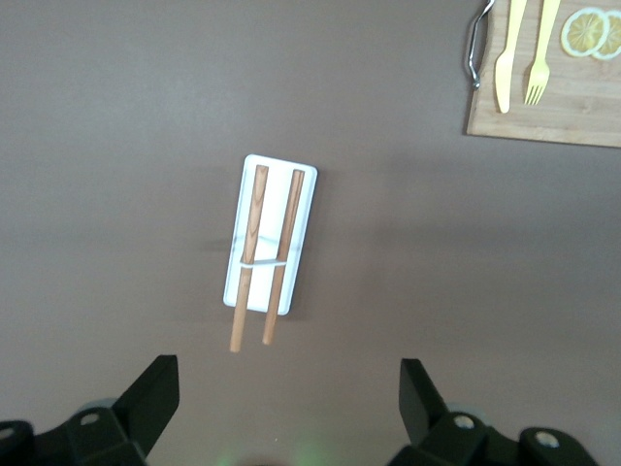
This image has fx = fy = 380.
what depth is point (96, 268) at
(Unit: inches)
~22.9 inches
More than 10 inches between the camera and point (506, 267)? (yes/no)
yes
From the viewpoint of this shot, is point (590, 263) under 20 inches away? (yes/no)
no
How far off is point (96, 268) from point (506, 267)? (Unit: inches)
~25.6 inches
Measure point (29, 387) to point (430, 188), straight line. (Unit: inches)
~29.1 inches
